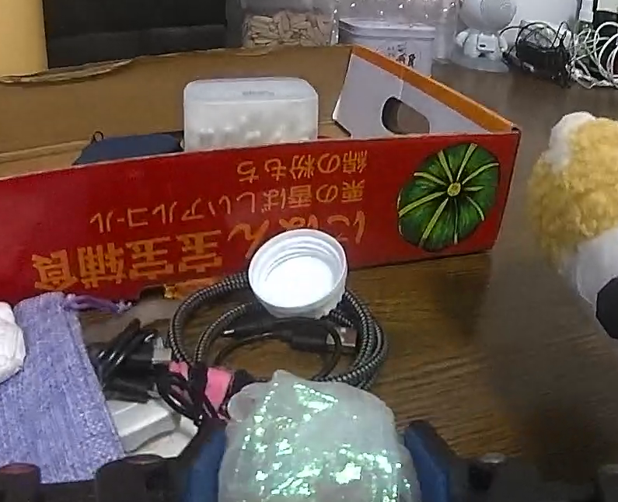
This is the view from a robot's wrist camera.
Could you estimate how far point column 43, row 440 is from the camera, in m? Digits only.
0.159

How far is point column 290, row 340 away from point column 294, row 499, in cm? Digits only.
12.6

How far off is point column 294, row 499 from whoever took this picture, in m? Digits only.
0.115

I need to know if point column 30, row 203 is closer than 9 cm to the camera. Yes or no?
No

